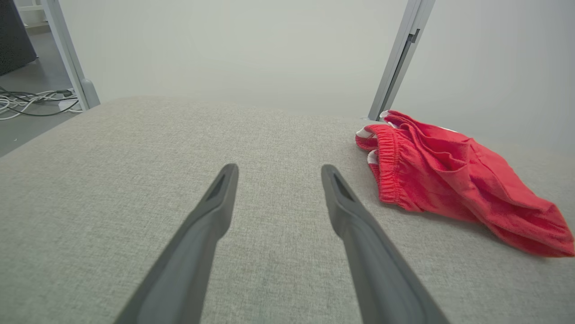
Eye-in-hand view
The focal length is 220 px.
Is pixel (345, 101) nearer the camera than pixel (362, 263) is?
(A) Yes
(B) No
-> (B)
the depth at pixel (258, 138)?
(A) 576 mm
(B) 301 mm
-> (B)
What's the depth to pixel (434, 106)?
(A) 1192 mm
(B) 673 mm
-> (B)
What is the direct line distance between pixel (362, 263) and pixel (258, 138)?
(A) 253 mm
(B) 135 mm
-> (A)
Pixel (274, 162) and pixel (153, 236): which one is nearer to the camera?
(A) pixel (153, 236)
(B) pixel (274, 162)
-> (A)
